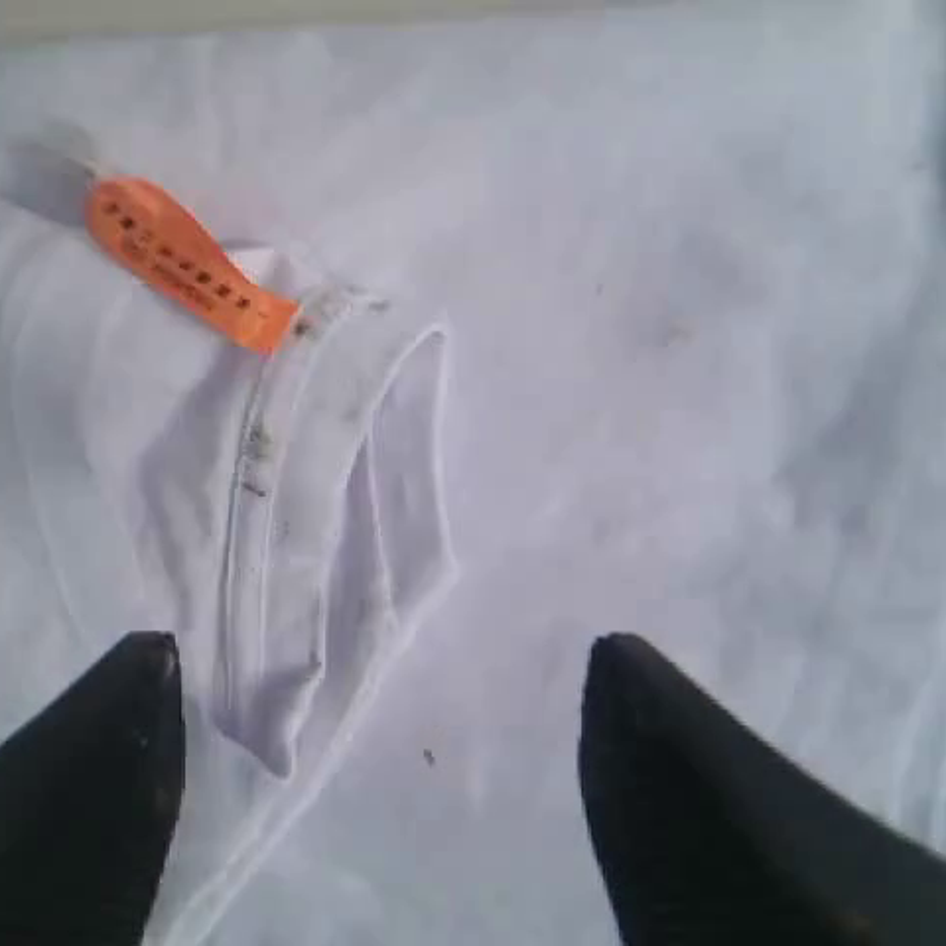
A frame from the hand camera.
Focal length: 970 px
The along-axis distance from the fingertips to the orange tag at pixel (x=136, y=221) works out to 13.3 cm.
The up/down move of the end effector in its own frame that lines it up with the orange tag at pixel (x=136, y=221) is 4.0 cm up.
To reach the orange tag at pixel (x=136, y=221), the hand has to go left.
